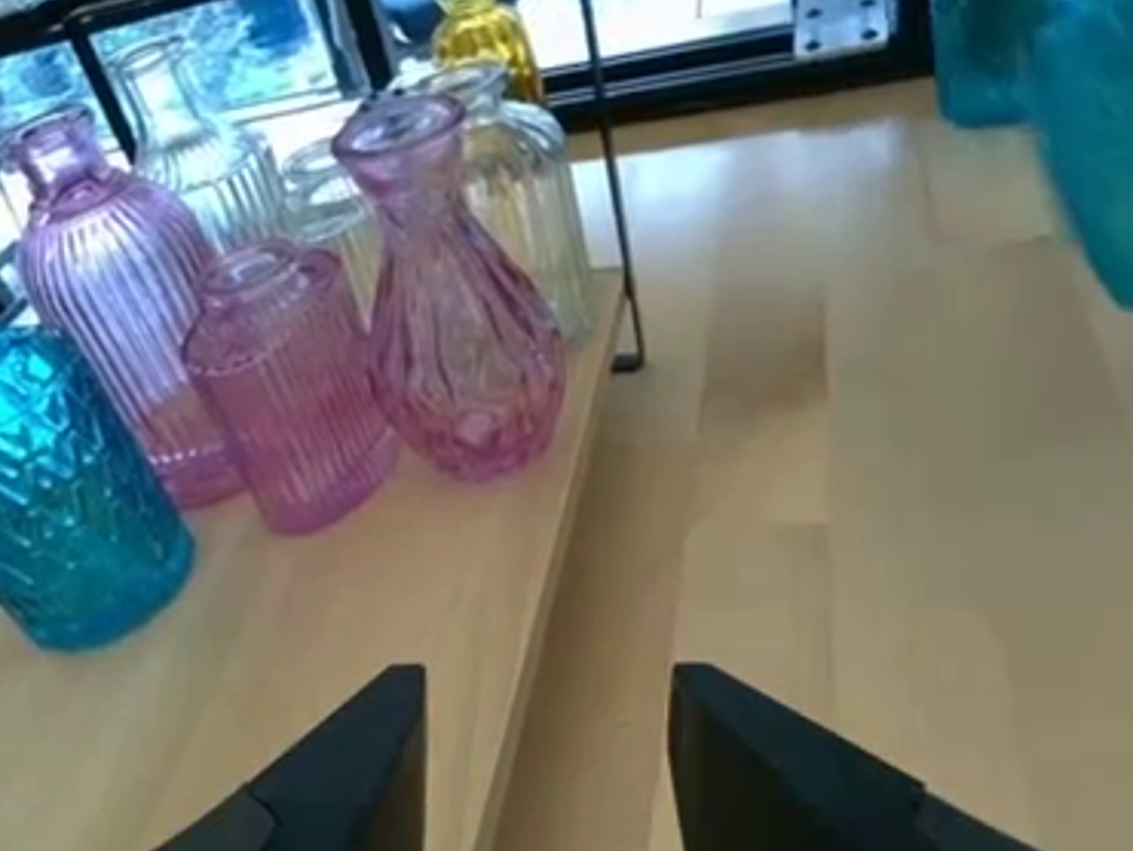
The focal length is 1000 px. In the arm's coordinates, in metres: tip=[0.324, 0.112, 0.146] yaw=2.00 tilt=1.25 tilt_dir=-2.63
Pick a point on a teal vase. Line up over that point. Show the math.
Teal vase: at (32, 472)
Where the gripper would land: below the picture
Error right in the picture ≈ -0.144 m
Error up in the picture ≈ 0.152 m
Picture right, in the arm's axes = (cos(yaw), sin(yaw)) = (cos(2.00), sin(2.00)) = (-0.416, 0.909)
Picture up, in the arm's axes = (-sin(yaw), cos(yaw)) = (-0.909, -0.416)
Move = error right * picture right + error up * picture up = -0.144 * (-0.416, 0.909) + 0.152 * (-0.909, -0.416) = (-0.078, -0.194) m
Target = tip + move = (0.324, 0.112) + (-0.078, -0.194) = (0.246, -0.082) m
Length of the move = sqrt((-0.078)^2 + (-0.194)^2) = 0.209 m
Already lined up (within 0.02 m)? 0.209 >= 0.02, so no
